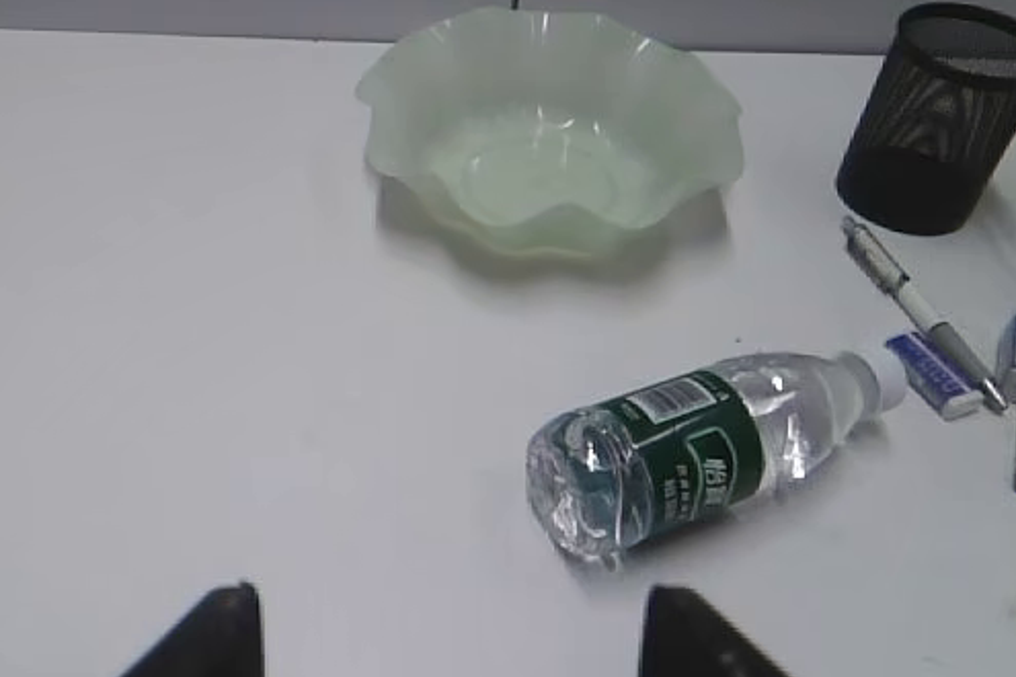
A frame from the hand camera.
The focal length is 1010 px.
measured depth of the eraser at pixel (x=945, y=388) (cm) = 48.8
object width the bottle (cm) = 5.5
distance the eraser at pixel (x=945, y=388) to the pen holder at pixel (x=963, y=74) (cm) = 16.2
